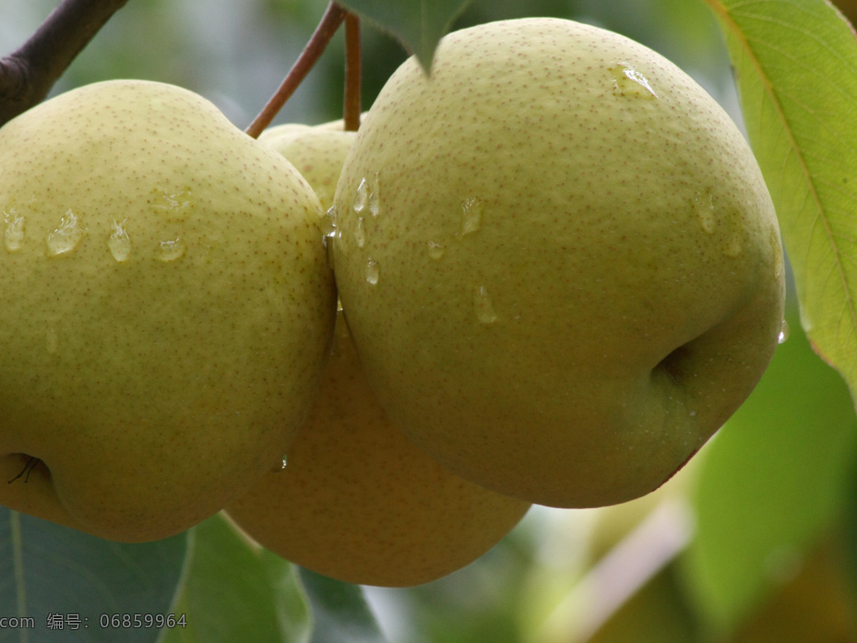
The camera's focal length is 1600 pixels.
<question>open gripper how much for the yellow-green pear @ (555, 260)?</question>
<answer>~8 centimeters.</answer>
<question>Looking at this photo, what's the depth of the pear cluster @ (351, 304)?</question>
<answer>~27 centimeters.</answer>
